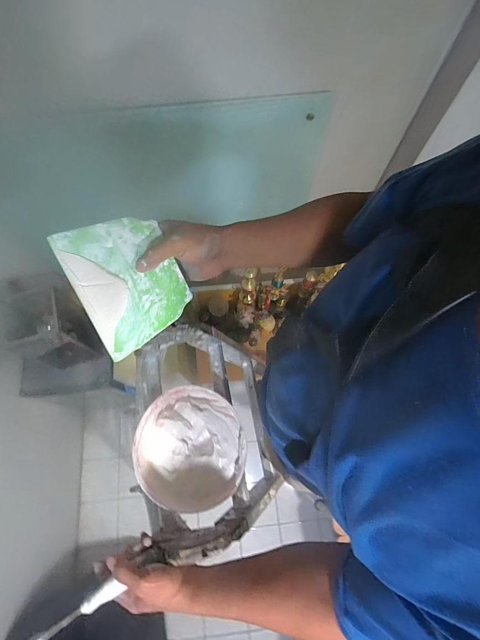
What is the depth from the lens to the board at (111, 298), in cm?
40.1
